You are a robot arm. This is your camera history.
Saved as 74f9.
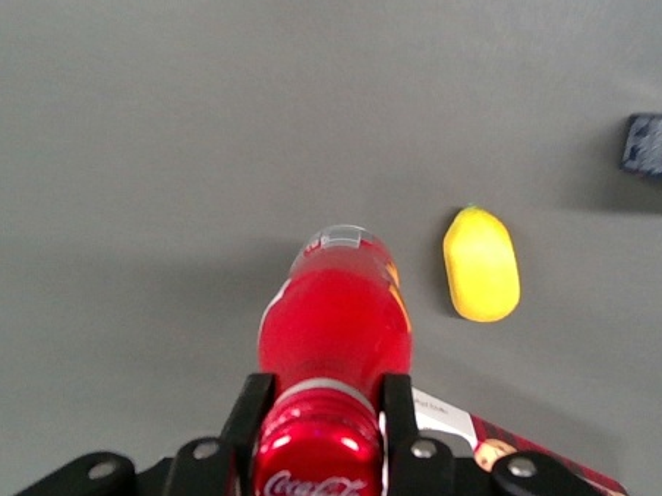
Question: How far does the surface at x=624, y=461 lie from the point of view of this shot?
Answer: Roughly 44.1 centimetres.

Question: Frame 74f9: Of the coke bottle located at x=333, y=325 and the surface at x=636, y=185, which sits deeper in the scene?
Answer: The surface at x=636, y=185.

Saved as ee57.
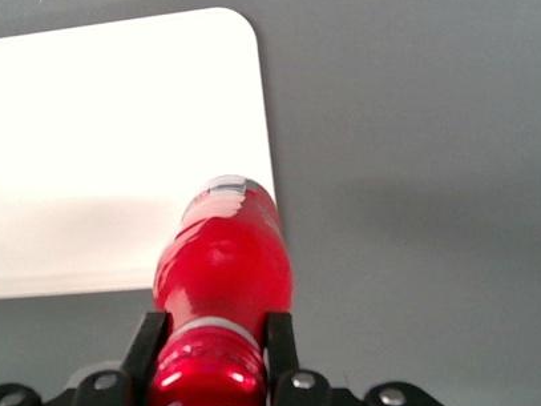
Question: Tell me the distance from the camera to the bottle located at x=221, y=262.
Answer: Roughly 16.1 centimetres.

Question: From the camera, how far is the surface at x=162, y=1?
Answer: Roughly 45.4 centimetres.

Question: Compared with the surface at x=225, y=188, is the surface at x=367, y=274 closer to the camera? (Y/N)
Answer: N.

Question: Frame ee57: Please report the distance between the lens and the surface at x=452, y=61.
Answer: Roughly 46.5 centimetres.

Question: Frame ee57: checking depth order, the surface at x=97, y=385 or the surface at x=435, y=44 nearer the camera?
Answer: The surface at x=97, y=385.

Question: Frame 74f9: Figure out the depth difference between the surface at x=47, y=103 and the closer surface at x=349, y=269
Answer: Roughly 21.6 centimetres.

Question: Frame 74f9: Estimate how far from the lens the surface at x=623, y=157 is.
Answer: Roughly 38.9 centimetres.

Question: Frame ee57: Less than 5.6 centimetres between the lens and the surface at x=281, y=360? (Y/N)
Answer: N.

